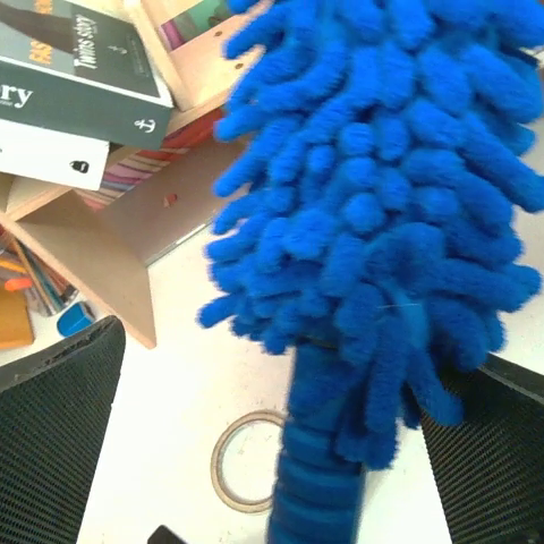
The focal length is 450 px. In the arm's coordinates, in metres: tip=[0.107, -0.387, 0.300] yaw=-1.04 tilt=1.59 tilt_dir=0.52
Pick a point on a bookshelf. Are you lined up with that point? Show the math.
Bookshelf: pixel (59, 210)
Where the gripper would land if lowered vertically: (397, 517)
Gap right in the picture ≈ -0.284 m
Gap up in the picture ≈ 0.290 m
Picture right, in the arm's axes = (cos(yaw), sin(yaw)) = (cos(-1.04), sin(-1.04)) = (0.506, -0.862)
Picture up, in the arm's axes = (-sin(yaw), cos(yaw)) = (0.862, 0.506)
Move = gap right × picture right + gap up × picture up = -0.284 × (0.506, -0.862) + 0.290 × (0.862, 0.506) = (0.106, 0.392) m
New position = tip + move = (0.107, -0.387) + (0.106, 0.392) = (0.213, 0.005) m
Distance to move = √(0.106² + 0.392²) = 0.406 m
Lined up (within 0.02 m)? 0.406 ≥ 0.02, so no
